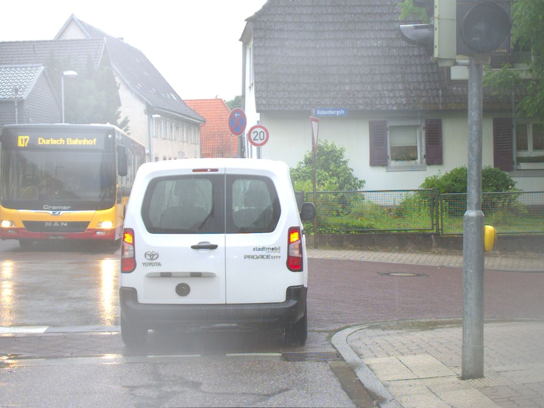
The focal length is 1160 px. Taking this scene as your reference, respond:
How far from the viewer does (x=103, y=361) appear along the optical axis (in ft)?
34.2

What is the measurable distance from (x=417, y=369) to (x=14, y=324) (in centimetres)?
517

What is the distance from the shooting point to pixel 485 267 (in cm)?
2065

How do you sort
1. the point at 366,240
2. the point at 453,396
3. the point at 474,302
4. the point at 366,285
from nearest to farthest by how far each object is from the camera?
the point at 453,396, the point at 474,302, the point at 366,285, the point at 366,240

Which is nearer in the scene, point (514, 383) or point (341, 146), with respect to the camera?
point (514, 383)

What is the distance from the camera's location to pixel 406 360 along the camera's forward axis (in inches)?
399

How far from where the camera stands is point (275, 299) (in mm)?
10527

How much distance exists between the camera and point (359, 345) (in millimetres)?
11234

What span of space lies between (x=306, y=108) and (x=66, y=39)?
35652mm

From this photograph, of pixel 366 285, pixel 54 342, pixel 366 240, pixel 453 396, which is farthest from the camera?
pixel 366 240

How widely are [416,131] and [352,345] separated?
72.8 feet

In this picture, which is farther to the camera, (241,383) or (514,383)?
(241,383)

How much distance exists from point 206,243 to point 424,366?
7.40ft

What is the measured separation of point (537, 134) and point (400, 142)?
3923 millimetres

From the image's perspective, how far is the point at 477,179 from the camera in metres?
29.8

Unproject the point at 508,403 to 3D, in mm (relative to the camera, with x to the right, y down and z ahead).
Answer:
(1615, 1353, 8002)

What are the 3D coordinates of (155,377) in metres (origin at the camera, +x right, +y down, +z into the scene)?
(-1.04, 1.53, 10.36)

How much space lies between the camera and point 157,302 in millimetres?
10526

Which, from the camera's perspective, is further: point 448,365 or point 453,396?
point 448,365

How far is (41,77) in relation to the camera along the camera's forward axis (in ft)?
167

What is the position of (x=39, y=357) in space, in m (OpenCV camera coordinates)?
(-2.10, 1.37, 10.46)

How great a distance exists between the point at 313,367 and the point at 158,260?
1.70 meters

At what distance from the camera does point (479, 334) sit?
1200 cm
